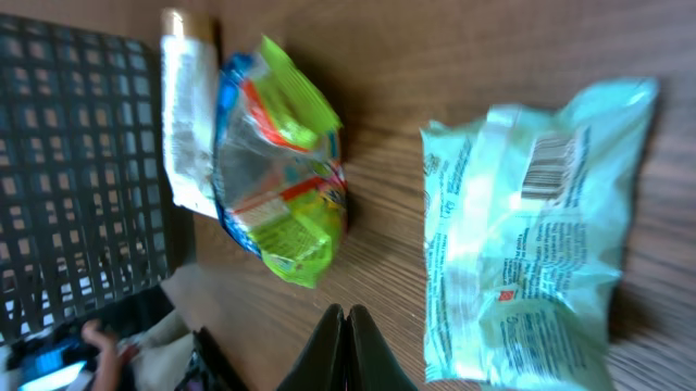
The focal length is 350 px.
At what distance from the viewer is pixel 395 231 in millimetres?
217

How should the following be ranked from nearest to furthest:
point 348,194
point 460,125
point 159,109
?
point 460,125 < point 348,194 < point 159,109

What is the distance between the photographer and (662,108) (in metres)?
0.115

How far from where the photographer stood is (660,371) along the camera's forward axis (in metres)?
0.127

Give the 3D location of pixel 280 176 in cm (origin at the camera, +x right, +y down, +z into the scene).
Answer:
(-4.1, -1.1, 22.4)

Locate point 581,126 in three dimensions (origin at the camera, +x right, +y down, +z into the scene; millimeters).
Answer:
(79, -23, 117)

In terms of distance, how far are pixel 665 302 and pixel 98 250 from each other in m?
0.536

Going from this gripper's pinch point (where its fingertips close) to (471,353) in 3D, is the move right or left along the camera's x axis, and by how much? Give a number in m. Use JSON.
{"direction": "right", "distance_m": 0.050}

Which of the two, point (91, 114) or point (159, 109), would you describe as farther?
point (159, 109)

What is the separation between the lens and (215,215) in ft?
1.262

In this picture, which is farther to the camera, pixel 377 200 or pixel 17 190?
pixel 17 190

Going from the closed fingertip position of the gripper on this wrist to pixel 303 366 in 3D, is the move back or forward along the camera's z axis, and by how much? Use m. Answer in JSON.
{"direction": "back", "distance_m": 0.033}

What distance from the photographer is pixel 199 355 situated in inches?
20.94

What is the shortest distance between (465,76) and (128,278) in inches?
19.96

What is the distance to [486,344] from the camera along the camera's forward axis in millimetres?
135

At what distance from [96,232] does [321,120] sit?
1.357ft

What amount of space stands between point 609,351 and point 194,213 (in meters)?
0.511

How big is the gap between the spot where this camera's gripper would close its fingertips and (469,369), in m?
0.074

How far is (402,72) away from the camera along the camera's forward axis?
0.634ft

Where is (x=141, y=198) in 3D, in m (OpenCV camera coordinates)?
(-0.271, 0.006, 0.468)

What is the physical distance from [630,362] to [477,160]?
97 millimetres

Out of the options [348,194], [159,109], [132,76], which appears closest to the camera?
[348,194]

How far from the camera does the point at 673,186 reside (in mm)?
116

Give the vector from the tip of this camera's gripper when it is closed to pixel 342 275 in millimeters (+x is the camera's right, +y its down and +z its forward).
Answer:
(-2, 26, 170)

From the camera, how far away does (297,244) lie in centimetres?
20.7

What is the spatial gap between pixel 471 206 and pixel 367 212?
0.109 m

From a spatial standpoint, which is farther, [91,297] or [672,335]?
[91,297]
